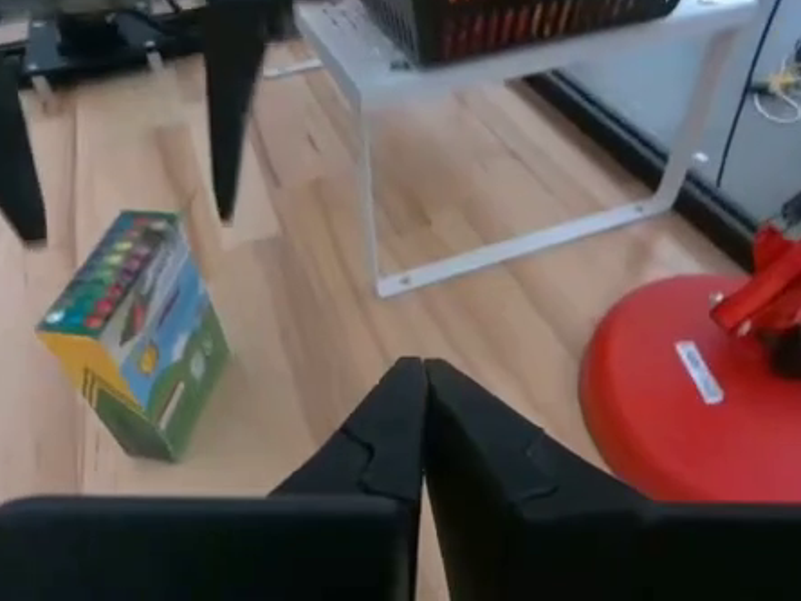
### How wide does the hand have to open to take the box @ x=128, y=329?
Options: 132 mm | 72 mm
72 mm

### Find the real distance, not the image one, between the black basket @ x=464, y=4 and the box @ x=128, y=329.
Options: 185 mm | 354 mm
185 mm

